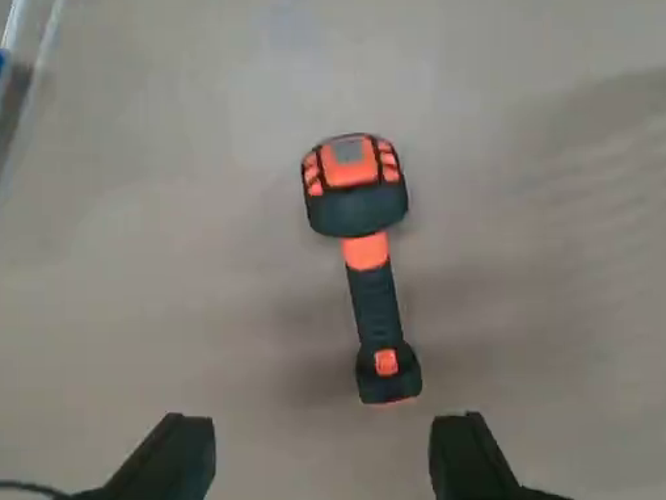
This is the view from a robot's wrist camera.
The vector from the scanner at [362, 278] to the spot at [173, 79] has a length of 22cm.
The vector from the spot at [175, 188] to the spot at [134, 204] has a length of 4cm.
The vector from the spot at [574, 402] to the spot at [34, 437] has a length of 47cm.
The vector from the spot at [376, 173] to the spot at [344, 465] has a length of 26cm.
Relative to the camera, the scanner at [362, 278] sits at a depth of 34cm.
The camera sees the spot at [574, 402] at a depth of 43cm.
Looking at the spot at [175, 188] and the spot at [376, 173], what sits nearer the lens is the spot at [376, 173].
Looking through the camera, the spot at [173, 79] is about 40cm away.
